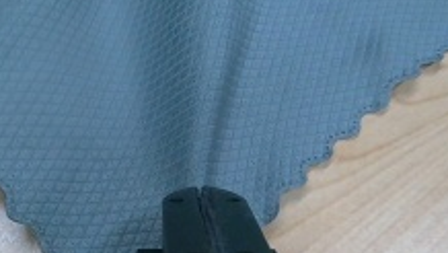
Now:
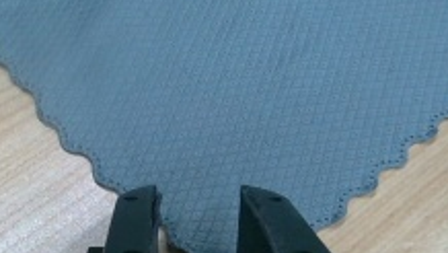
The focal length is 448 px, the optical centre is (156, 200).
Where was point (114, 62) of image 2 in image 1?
[91, 127]
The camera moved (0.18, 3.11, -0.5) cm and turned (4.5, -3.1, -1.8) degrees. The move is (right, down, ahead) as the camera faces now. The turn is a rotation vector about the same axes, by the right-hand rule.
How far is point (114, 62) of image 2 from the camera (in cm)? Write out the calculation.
Same point in image 1: (91, 127)
Lens distortion: small
With the camera's turn undone = (91, 127) rotated by (-4.5, 3.1, 1.8) degrees = (118, 161)
Disparity in y = 161 - 62 = 99 px
Pixels from centre = 161 - 200 = -39 px
Depth = (focal length * move down - pixels from centre * move ahead) / disparity = (448 * 3.11 - (-39) * (-0.5)) / 99 = (1393.28 - 19.5) / 99 = 1373.78 / 99 = 13.9 cm
